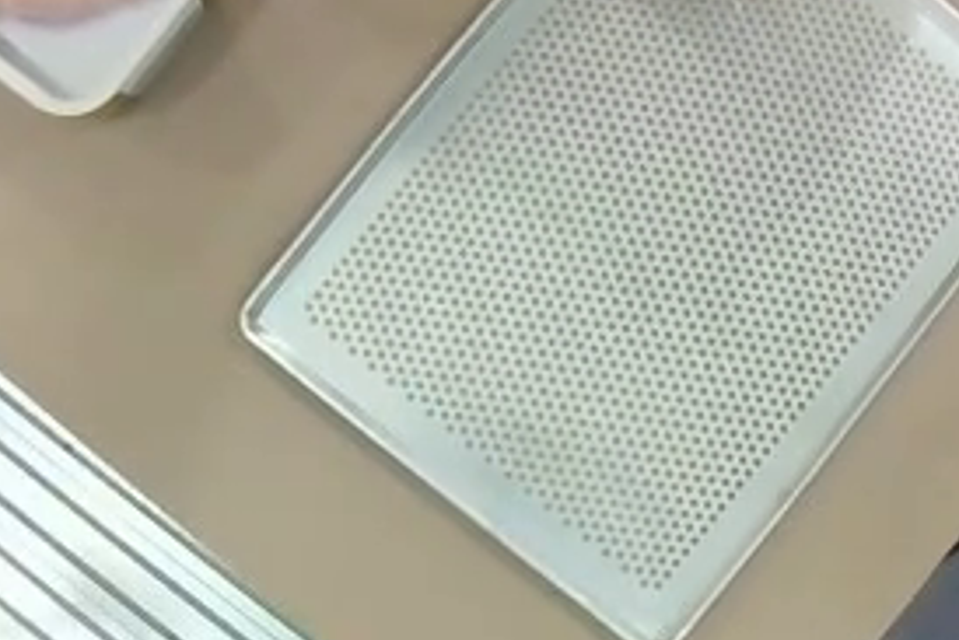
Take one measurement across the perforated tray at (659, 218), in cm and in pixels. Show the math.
Actual size ~ 30.8 cm
Edges: (449, 52), (875, 393)
Apparent size = sqrt((875 - 449)**2 + (393 - 52)**2) = 546 px
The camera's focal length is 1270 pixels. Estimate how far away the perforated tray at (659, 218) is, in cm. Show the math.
Depth = focal length * actual size / apparent size = 1270 * 30.8 / 546 = 71.6 cm
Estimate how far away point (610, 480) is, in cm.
70.2
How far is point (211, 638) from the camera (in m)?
0.851
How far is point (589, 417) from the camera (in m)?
0.701
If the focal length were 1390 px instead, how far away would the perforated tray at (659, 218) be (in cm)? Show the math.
Depth = focal length * actual size / apparent size = 1390 * 30.8 / 546 = 78.4 cm
